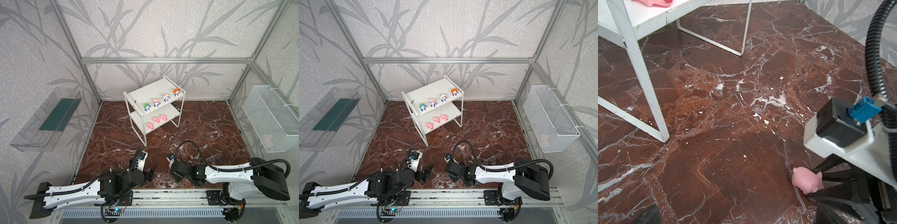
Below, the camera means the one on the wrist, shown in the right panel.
Getting the fingertips onto the shelf leg @ x=639, y=56 requires moving 89 mm left, 74 mm up and 98 mm forward.
